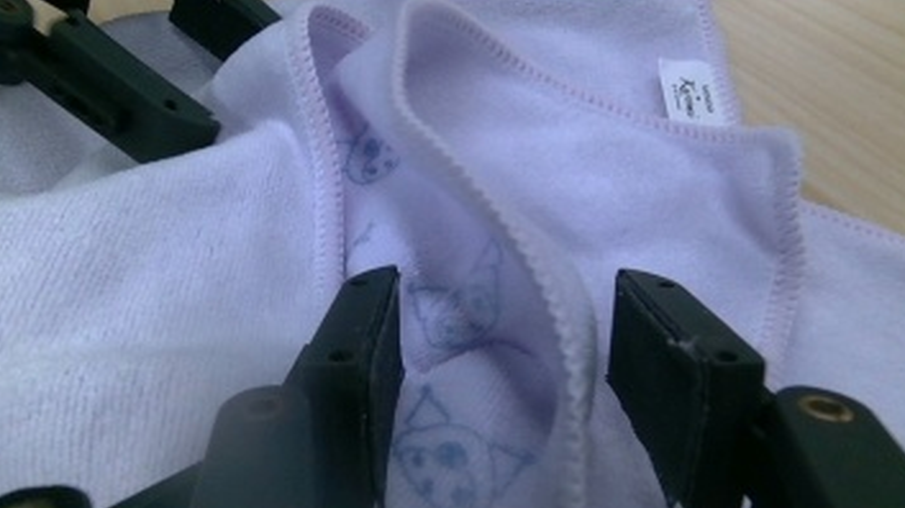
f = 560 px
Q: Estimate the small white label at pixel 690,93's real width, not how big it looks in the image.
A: 17 mm
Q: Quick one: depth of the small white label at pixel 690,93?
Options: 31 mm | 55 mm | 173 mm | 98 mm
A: 173 mm
